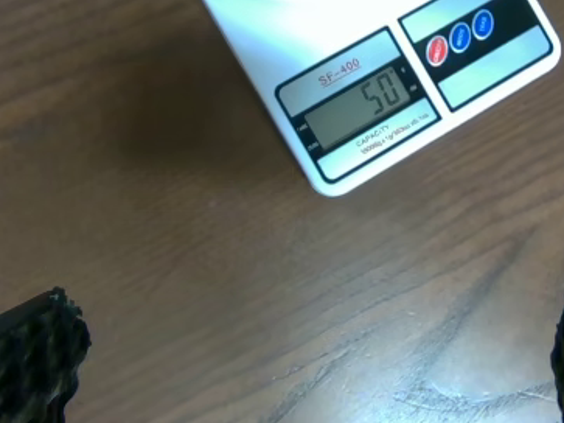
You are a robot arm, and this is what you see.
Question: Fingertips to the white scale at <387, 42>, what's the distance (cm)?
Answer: Around 18.6 cm.

